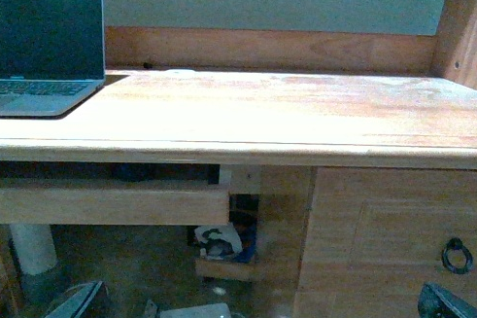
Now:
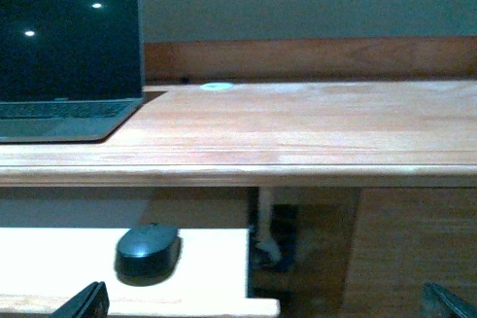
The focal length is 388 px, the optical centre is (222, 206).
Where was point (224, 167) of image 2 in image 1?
[184, 144]
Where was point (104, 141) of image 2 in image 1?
[61, 117]
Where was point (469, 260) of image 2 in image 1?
[415, 238]
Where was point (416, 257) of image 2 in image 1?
[367, 235]
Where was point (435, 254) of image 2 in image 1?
[384, 233]
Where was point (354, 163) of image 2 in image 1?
[309, 143]
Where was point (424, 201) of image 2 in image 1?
[374, 181]
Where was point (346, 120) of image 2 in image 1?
[304, 106]
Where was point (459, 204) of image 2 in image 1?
[406, 185]
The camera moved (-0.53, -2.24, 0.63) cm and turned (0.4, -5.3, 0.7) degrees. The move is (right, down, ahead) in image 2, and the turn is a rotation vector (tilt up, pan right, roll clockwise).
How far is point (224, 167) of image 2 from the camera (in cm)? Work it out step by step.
Same point in image 1: (184, 144)
Lens distortion: small
Corrected for the turn = (184, 144) rotated by (-0.4, 5.3, -0.7) degrees = (219, 147)
Shift in y = 147 - 167 = -20 px
Pixels from centre = 147 - 206 = -59 px
Depth = (focal length × move down - pixels from centre × move ahead) / shift = (388 × (-2.24) - (-59) × 0.63) / (-20) = (-869.12 - (-37.17)) / (-20) = -831.95 / (-20) = 41.6 cm
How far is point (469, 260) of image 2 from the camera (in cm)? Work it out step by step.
Same point in image 1: (415, 238)
Lens distortion: small
Corrected for the turn = (415, 238) rotated by (-0.4, 5.3, -0.7) degrees = (463, 240)
Shift in y = 240 - 260 = -20 px
Pixels from centre = 240 - 206 = 34 px
Depth = (focal length × move down - pixels from centre × move ahead) / shift = (388 × (-2.24) - 34 × 0.63) / (-20) = (-869.12 - 21.42) / (-20) = -890.54 / (-20) = 44.5 cm
